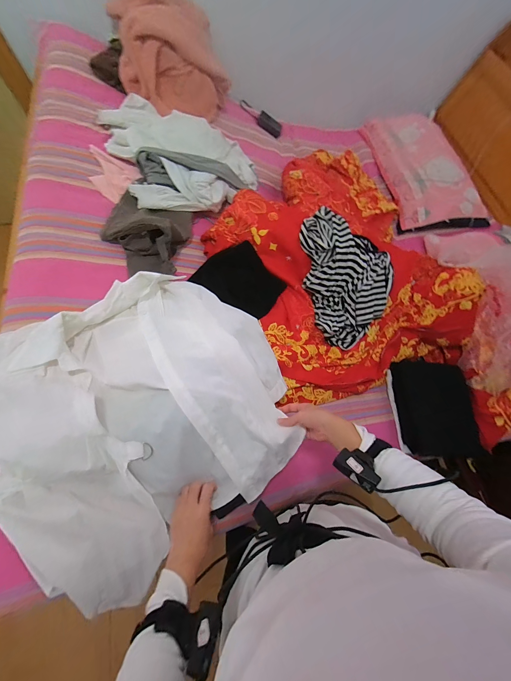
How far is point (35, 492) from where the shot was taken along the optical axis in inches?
17.29

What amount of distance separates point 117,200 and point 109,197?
0.071 feet

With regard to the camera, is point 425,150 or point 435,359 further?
point 425,150

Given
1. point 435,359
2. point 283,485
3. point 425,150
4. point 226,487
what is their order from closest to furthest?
point 226,487 < point 283,485 < point 435,359 < point 425,150

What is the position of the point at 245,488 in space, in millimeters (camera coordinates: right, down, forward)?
(-20, 308, 543)

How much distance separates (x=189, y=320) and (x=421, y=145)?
144.9 centimetres

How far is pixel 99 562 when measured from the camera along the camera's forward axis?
460 mm

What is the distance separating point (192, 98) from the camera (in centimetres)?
106.4

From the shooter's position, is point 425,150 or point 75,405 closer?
point 75,405

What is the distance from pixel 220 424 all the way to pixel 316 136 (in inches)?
69.45

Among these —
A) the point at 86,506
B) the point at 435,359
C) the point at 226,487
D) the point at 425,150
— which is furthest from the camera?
the point at 425,150

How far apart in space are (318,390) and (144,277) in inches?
22.94

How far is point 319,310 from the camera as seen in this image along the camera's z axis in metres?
0.901

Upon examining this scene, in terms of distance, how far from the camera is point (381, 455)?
0.440 meters

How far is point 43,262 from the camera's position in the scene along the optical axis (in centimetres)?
63.0

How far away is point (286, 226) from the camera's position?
2.780 feet

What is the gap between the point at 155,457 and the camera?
48.9 centimetres

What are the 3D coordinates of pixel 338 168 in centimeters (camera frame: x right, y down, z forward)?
(36.5, -75.7, 115.1)

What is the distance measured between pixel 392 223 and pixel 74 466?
1.459 metres

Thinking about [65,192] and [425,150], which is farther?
[425,150]

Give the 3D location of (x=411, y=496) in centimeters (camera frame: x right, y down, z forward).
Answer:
(23.7, 23.7, 39.7)

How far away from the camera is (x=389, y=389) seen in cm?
95.0

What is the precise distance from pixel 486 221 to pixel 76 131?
1700 millimetres
